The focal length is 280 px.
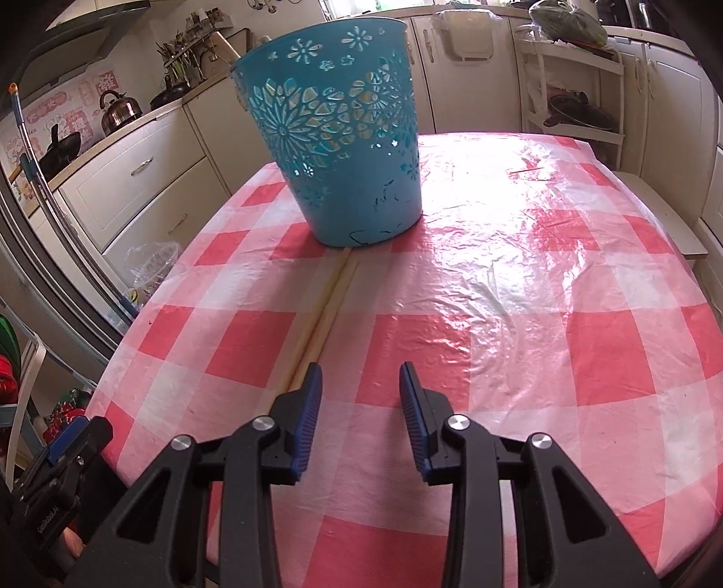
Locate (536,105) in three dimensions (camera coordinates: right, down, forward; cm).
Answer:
(63.1, -71.2, 65.8)

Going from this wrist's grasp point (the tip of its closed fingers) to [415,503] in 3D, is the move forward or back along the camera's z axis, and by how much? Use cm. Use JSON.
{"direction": "back", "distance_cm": 3.8}

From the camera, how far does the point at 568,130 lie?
0.578 m

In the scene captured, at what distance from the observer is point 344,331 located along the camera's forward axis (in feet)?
0.542

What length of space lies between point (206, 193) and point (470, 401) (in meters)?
1.513

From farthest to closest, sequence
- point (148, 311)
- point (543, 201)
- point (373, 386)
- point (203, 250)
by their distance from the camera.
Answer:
point (203, 250), point (148, 311), point (543, 201), point (373, 386)

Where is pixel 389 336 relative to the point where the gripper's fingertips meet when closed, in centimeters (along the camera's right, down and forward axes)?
(1.4, -1.8, 2.5)

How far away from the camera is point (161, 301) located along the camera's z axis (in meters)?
0.240

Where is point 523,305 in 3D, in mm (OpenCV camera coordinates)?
(94, 1, 142)

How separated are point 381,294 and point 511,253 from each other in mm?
96

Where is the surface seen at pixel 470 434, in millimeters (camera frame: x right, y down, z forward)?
(31, 38, 70)

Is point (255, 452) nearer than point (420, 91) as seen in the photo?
Yes

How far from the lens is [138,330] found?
0.711 feet

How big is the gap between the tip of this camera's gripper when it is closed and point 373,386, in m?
0.010

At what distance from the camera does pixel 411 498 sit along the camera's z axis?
3.68 inches

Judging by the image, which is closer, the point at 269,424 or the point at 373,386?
the point at 269,424

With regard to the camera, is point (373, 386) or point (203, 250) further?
point (203, 250)

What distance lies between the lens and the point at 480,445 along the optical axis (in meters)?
0.065

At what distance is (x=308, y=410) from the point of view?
8.9 centimetres

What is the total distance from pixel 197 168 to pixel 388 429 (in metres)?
1.500

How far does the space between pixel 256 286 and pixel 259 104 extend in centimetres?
14.0

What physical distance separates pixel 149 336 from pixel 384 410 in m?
0.231

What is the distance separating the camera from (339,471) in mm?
109

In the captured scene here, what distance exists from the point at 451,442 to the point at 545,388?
0.233 feet

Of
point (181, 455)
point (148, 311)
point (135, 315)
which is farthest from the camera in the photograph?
point (135, 315)

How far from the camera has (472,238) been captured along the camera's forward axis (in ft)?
0.630

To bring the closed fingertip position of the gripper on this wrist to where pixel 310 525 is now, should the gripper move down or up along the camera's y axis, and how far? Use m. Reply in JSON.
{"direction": "down", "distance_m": 0.061}
